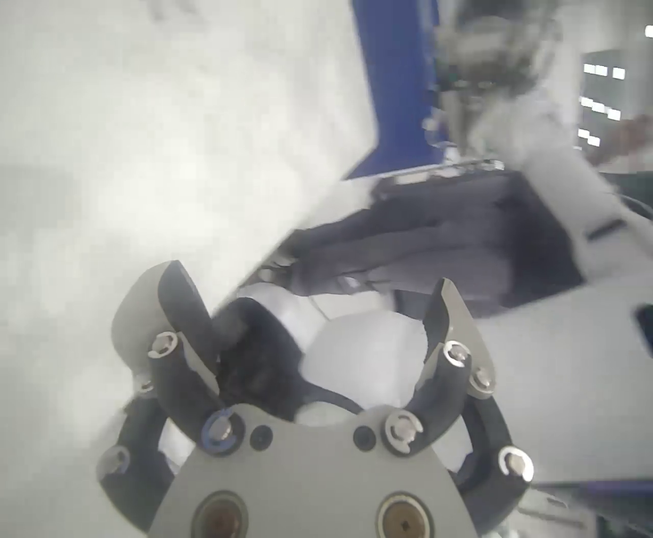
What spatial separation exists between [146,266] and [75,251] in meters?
0.050

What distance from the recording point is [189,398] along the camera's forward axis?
0.069m

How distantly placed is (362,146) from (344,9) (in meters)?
0.305

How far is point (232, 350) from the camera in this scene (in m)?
0.722

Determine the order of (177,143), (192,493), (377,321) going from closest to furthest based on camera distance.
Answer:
(192,493)
(177,143)
(377,321)

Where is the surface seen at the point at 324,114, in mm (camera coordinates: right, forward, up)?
(14, 456, 293)

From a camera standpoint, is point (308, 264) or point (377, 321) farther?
point (308, 264)

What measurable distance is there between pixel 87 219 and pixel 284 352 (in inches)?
29.78

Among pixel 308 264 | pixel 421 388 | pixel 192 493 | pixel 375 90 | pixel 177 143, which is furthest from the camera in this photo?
pixel 308 264

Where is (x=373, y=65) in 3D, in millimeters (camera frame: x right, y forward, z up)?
(153, 640, 554)

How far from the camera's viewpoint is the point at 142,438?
66mm

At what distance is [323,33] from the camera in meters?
0.449

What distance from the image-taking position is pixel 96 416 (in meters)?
0.173

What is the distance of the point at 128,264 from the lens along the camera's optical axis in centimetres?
19.4

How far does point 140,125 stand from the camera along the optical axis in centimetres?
19.8

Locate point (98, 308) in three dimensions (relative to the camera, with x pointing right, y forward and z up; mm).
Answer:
(-167, 177, -31)

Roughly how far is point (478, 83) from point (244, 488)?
0.305 meters

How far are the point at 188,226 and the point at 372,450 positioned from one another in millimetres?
245

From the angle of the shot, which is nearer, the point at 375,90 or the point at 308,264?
the point at 375,90

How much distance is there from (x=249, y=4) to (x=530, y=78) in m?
0.345

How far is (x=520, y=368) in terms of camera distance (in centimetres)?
26.2

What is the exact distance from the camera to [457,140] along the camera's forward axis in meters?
0.202

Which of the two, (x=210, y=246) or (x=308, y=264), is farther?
(x=308, y=264)
